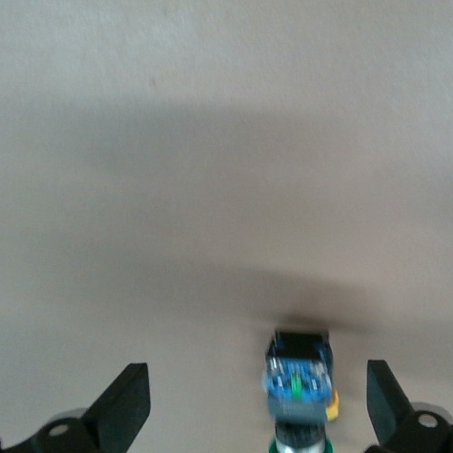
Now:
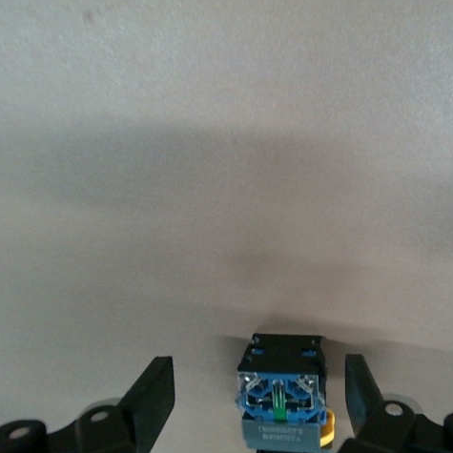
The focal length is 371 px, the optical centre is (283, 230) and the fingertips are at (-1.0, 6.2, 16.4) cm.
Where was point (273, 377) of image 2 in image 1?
[292, 365]
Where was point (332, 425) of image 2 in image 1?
[336, 400]
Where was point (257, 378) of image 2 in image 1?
[279, 365]
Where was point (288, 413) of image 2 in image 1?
[303, 393]
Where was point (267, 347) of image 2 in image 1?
[287, 341]
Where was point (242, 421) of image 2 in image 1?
[267, 398]
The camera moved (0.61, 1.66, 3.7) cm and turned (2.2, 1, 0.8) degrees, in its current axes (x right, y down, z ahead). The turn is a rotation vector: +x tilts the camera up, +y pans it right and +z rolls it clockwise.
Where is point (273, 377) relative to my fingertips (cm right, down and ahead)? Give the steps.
Same point in image 1: (292, 365)
Lens distortion: small
Corrected for the turn = (292, 365) rotated by (-2.2, -1, -0.8) degrees = (288, 381)
Disparity in x = 288 - 273 = 15 px
Pixels from centre = 288 - 283 = 5 px
Depth = (focal length * move right - pixels from centre * move ahead) / disparity = (371 * 0.61 - 5 * 3.7) / 15 = (226.31 - 18.5) / 15 = 207.81 / 15 = 13.9 cm
Right of the camera = (x - centre x) * depth / focal length = (273 - 283) * 13.9 / 371 = -0.4 cm
Down from the camera = (y - centre y) * depth / focal length = (377 - 230) * 13.9 / 371 = 5.5 cm
From the fingertips = (right, down, depth) - fingertips = (-0.4, 5.5, 13.9) - (-1.0, 6.2, 16.4) = (0.6, -0.7, -2.5) cm
Between the fingers? yes
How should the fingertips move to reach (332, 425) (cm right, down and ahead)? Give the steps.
Same point in image 1: (336, 400)
Lens distortion: small
Corrected for the turn = (336, 400) rotated by (-2.2, -1, -0.8) degrees = (333, 416)
Disparity in y = 416 - 425 = -9 px, too small to triangulate
Depth: about 16.0 cm
Right of the camera = (x - centre x) * depth / focal length = (332 - 283) * 16.0 / 371 = 2.1 cm
Down from the camera = (y - centre y) * depth / focal length = (425 - 230) * 16.0 / 371 = 8.4 cm
From the fingertips = (right, down, depth) - fingertips = (2.1, 8.4, 16.0) - (-1.0, 6.2, 16.4) = (3.1, 2.2, -0.4) cm
Between the fingers? no
